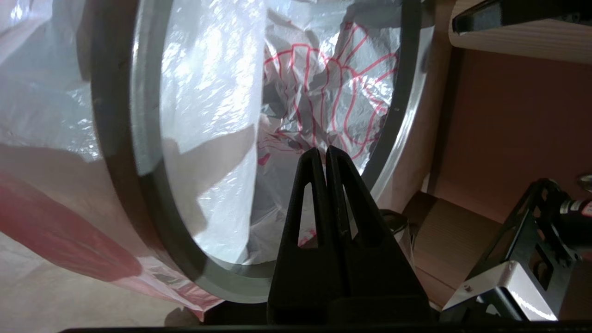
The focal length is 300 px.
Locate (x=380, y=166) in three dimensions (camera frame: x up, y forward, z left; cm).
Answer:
(0.3, 25.9, -7.3)

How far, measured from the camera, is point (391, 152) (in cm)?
25.7

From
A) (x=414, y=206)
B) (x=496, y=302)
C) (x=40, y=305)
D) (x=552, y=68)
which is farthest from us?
(x=414, y=206)

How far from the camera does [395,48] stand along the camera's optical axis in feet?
0.78

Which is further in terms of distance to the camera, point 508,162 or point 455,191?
point 455,191

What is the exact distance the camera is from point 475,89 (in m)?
1.11

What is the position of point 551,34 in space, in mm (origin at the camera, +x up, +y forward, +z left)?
(282, 620, -532)

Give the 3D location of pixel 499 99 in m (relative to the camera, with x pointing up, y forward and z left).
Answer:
(0.256, 1.077, -0.736)

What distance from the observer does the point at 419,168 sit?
4.371ft

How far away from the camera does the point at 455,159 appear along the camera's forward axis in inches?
52.12

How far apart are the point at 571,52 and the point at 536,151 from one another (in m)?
0.57

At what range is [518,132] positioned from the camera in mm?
1089

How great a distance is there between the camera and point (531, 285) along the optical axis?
0.48 m

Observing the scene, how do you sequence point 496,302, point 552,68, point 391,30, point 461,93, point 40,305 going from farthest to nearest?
point 461,93, point 552,68, point 496,302, point 40,305, point 391,30

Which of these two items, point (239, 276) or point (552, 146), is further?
point (552, 146)

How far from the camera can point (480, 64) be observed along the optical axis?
3.478ft

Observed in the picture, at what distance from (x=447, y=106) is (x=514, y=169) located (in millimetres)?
355

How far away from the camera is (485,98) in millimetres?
1107

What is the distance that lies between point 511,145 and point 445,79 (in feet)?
1.15

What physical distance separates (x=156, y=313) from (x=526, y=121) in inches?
49.54

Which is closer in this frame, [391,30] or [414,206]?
[391,30]

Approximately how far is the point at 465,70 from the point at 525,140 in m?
0.33

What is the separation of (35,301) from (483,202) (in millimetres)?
1516
